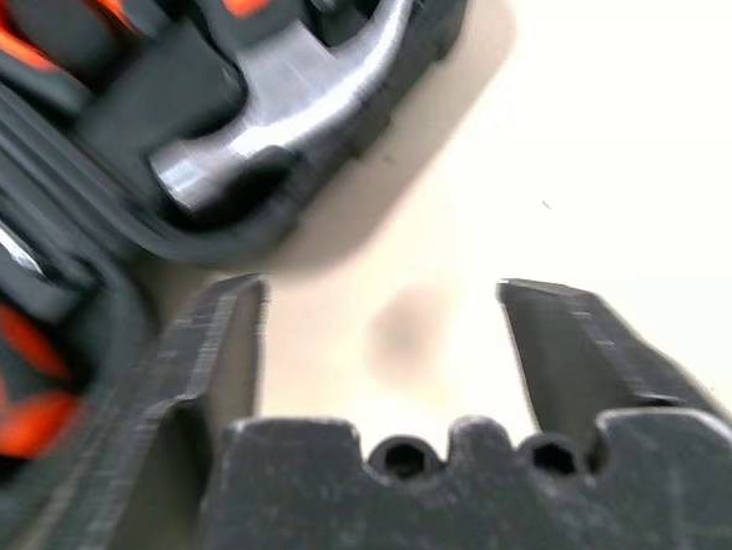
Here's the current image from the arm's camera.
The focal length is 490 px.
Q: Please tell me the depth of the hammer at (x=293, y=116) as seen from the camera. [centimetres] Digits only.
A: 14.4
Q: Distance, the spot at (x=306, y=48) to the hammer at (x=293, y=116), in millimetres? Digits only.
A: 24
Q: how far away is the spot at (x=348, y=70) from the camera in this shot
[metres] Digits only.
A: 0.147
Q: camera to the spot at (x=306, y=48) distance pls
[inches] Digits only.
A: 5.9
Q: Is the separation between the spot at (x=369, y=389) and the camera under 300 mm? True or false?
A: true
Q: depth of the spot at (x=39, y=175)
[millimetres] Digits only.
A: 145
